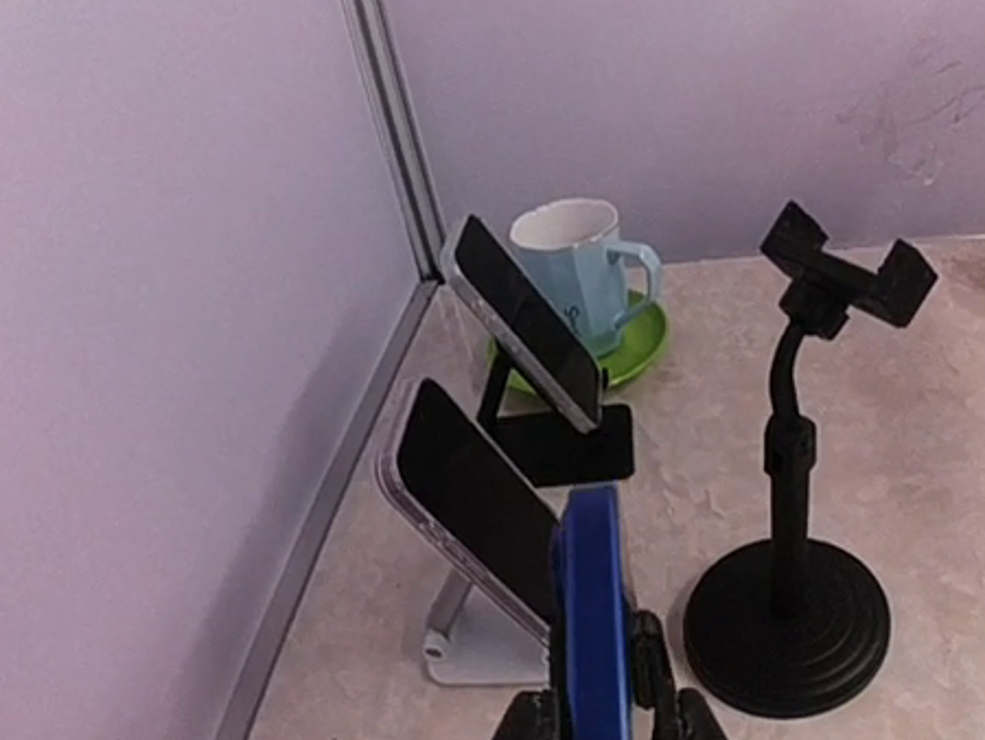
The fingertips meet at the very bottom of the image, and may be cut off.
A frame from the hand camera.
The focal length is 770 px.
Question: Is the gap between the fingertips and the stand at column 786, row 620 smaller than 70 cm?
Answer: yes

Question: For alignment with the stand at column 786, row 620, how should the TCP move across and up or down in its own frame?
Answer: right 9.9 cm; down 21.4 cm

